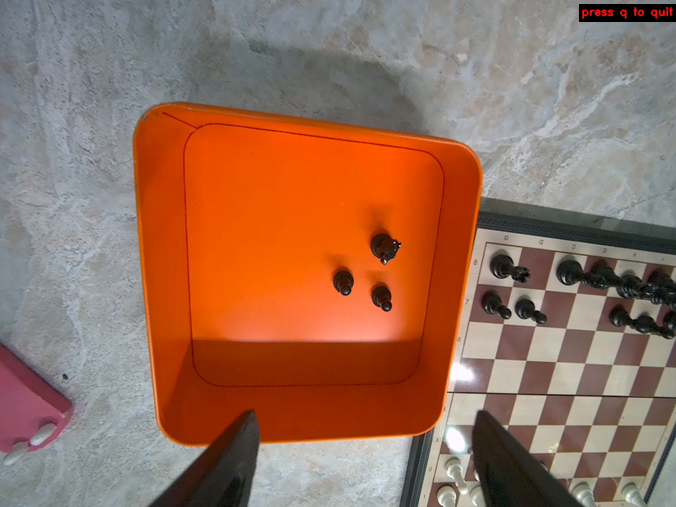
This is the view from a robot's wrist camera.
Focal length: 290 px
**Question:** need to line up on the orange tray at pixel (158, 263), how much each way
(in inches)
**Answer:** left by 4.5 and up by 0.5

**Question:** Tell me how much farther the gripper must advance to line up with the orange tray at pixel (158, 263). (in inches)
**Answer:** 3.3

